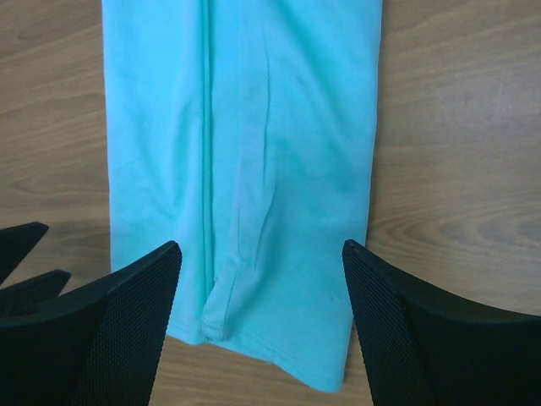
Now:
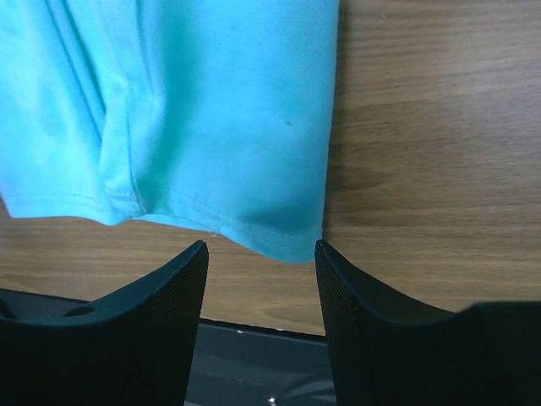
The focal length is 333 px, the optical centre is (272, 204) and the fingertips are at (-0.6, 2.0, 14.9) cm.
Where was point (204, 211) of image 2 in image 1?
[263, 345]
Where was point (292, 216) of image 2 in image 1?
[327, 357]
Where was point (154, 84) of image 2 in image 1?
[257, 265]
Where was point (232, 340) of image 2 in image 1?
out of view
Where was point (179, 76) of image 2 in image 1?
[272, 263]
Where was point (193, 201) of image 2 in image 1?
[258, 336]
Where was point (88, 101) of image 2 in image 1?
[205, 263]
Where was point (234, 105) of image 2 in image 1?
[299, 282]
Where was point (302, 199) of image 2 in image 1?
[335, 346]
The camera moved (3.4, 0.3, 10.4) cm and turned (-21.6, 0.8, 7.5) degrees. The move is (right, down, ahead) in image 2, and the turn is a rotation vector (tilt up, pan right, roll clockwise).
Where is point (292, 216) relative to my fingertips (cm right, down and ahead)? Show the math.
Match in image 1: (327, 357)
Lens distortion: small
Corrected for the turn = (327, 357) rotated by (21.6, -0.8, -7.5) degrees = (328, 215)
Parallax in x = 328 - 292 = 36 px
Pixels from centre = 328 - 272 = 56 px
Depth = (focal length * move right - pixels from centre * move ahead) / parallax = (333 * 3.4 - 56 * 10.4) / 36 = (1132.2 - 582.4) / 36 = 549.8 / 36 = 15.3 cm
Right of the camera = (x - centre x) * depth / focal length = (292 - 272) * 15.3 / 333 = 0.9 cm
Down from the camera = (y - centre y) * depth / focal length = (216 - 204) * 15.3 / 333 = 0.6 cm
Offset = (right, down, depth) - fingertips = (0.9, 0.6, 15.3) - (-0.6, 2.0, 14.9) = (1.5, -1.4, 0.4) cm
Between the fingers? maybe
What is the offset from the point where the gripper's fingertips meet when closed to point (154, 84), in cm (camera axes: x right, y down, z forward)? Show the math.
Match in image 1: (257, 265)
Lens distortion: small
Corrected for the turn = (257, 265) rotated by (21.6, -0.8, -7.5) degrees = (252, 140)
Parallax in x = 252 - 154 = 98 px
Pixels from centre = 252 - 272 = -20 px
Depth = (focal length * move right - pixels from centre * move ahead) / parallax = (333 * 3.4 - (-20) * 10.4) / 98 = (1132.2 - (-208)) / 98 = 1340.2 / 98 = 13.7 cm
Right of the camera = (x - centre x) * depth / focal length = (154 - 272) * 13.7 / 333 = -4.9 cm
Down from the camera = (y - centre y) * depth / focal length = (84 - 204) * 13.7 / 333 = -4.9 cm
Offset = (right, down, depth) - fingertips = (-4.9, -4.9, 13.7) - (-0.6, 2.0, 14.9) = (-4.3, -6.9, -1.2) cm
Between the fingers? no
